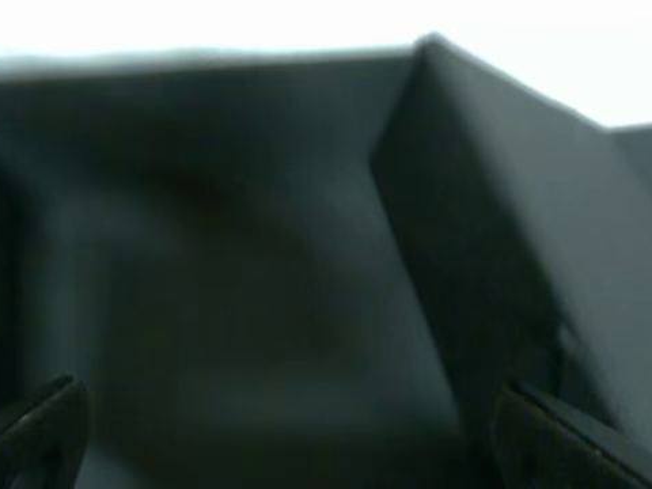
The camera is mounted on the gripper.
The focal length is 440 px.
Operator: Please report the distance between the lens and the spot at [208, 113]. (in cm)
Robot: Approximately 18.1 centimetres.
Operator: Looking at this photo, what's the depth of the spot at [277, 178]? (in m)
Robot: Approximately 0.226 metres.
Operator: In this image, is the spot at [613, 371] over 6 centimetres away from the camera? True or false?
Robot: True.
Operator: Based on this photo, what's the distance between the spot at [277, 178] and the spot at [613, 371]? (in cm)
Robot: Approximately 15.9 centimetres.
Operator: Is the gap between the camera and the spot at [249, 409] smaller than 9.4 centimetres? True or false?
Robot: False.
